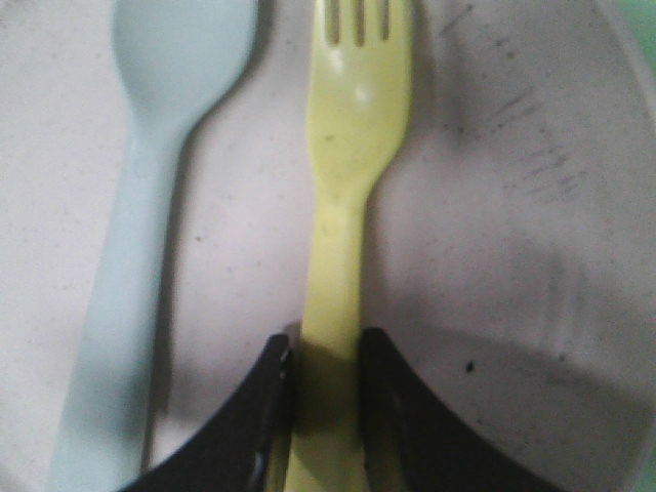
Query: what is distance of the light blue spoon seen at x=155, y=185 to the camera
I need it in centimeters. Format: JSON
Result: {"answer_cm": 11.6}
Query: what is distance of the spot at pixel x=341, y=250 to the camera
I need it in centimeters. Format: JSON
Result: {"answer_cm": 11.5}
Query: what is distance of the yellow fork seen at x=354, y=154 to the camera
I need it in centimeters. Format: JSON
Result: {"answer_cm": 11.4}
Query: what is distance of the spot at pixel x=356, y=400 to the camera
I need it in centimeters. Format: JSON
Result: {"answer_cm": 9.0}
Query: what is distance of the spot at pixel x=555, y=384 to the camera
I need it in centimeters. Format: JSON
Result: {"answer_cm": 12.5}
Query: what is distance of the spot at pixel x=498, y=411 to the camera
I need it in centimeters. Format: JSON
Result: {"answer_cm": 12.6}
